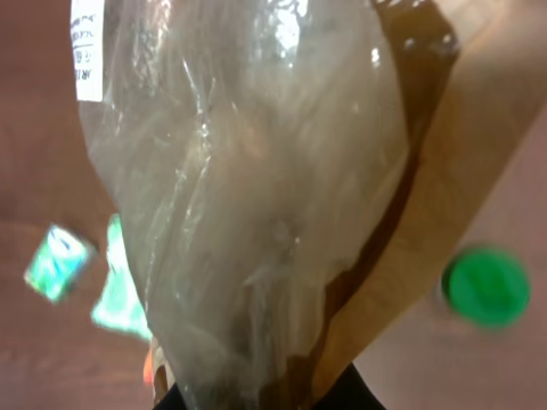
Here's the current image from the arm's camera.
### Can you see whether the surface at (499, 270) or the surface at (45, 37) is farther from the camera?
surface at (45, 37)

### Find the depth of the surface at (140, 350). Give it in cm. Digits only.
43.8

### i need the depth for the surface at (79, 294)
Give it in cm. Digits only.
45.5

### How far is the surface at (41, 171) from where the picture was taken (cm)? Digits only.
47.6

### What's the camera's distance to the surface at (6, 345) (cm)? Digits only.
46.8

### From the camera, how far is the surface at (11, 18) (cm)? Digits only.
50.0

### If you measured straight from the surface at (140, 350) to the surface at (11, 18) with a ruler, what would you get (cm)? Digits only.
46.8

